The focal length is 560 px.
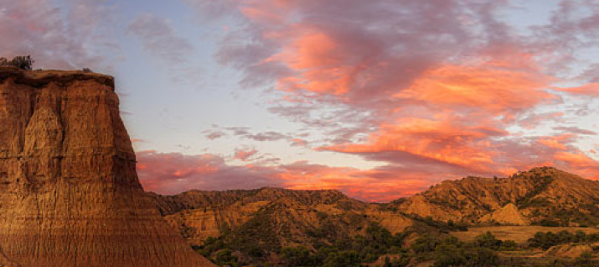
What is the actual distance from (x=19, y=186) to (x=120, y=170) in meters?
5.72

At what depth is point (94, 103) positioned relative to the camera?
33.1 metres

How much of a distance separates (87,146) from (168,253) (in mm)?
7896

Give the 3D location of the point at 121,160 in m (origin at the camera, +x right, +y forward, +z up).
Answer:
(-10.88, 33.03, -1.68)

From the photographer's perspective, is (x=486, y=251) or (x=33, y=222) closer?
(x=33, y=222)

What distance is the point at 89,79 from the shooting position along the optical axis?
3378 centimetres

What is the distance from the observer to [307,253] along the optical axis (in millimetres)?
76343

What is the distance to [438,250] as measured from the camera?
260 feet

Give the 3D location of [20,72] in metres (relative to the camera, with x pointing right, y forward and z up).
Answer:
(-17.03, 33.01, 3.67)

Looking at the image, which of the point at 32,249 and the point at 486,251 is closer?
the point at 32,249

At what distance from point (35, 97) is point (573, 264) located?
61930mm

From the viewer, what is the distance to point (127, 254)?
30644 millimetres

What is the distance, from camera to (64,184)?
3109 cm

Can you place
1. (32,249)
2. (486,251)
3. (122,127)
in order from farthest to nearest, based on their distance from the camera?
(486,251) > (122,127) > (32,249)

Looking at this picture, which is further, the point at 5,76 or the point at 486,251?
the point at 486,251

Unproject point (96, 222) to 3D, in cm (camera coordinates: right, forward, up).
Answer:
(-1153, 3051, -503)

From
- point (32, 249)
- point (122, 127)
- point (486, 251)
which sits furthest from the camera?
point (486, 251)

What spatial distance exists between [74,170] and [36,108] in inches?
192

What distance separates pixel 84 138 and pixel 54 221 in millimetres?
5208

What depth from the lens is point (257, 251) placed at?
78.0 m

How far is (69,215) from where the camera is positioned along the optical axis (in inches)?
1186

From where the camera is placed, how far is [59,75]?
3352 centimetres

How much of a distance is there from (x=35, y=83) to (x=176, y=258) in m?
13.8
